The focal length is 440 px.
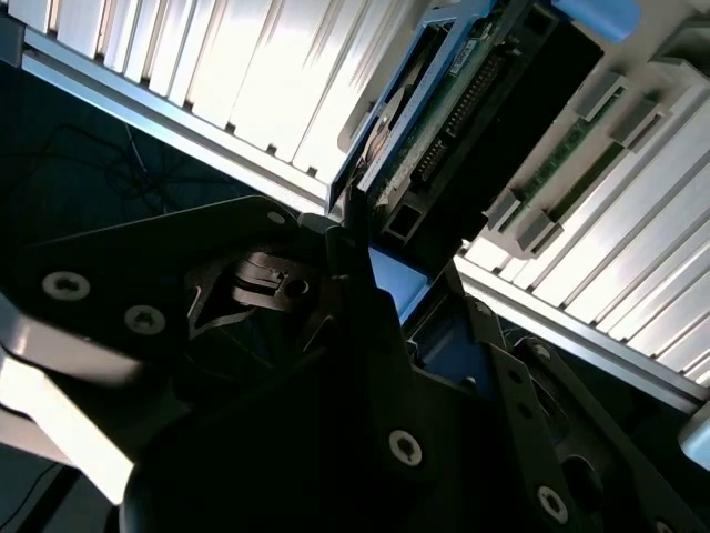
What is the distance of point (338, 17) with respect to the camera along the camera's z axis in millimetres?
332

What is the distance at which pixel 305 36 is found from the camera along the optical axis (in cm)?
34.0

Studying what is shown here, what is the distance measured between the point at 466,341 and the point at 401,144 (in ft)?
0.22

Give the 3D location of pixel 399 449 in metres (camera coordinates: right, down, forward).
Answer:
(0.007, 0.028, 0.066)

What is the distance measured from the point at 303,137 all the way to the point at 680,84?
0.29 meters

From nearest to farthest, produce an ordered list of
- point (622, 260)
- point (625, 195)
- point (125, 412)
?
1. point (125, 412)
2. point (625, 195)
3. point (622, 260)

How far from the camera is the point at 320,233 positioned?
12.4 centimetres

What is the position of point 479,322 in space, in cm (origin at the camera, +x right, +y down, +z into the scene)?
(3.4, 1.6, 11.7)

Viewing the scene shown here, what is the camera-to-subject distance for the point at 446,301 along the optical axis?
0.13m

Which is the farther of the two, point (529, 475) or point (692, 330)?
point (692, 330)

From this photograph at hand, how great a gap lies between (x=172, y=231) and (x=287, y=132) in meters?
0.31

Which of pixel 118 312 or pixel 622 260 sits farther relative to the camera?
pixel 622 260

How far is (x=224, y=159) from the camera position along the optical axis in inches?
15.50

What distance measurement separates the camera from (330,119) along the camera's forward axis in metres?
0.37

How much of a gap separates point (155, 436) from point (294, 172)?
1.155ft

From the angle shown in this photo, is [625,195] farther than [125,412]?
Yes

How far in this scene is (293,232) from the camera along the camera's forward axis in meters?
0.11

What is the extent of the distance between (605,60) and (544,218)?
12.6cm

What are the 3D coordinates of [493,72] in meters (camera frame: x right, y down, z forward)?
(0.035, -0.049, 0.111)

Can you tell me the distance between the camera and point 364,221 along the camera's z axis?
0.434 ft

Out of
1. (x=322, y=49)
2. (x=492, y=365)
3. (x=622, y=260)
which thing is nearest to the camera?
(x=492, y=365)

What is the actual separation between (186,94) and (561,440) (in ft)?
1.25

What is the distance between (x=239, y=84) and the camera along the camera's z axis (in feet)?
1.19
